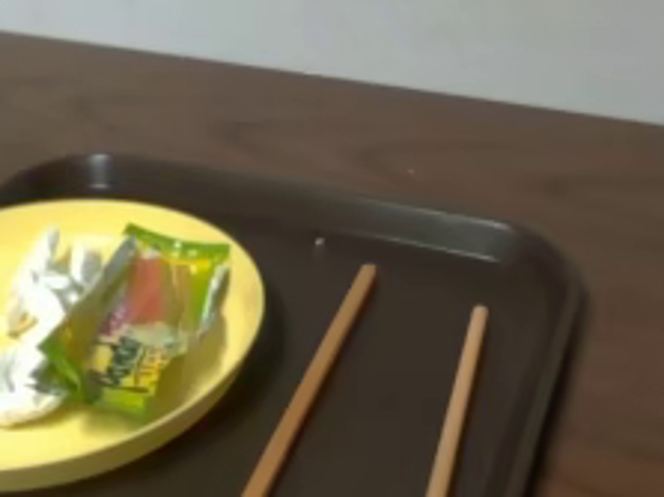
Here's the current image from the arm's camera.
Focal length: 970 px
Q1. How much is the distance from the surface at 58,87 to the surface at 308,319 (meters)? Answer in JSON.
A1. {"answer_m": 0.330}

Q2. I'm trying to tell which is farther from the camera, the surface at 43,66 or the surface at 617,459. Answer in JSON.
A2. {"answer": "surface at 43,66"}

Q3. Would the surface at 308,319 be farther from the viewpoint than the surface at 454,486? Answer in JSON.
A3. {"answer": true}

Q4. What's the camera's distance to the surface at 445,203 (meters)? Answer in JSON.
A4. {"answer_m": 0.514}

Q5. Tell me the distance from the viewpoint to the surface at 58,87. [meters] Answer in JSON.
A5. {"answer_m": 0.658}

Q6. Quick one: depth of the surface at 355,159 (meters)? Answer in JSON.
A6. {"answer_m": 0.560}

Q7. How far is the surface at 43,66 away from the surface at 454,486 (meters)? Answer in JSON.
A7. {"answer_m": 0.486}

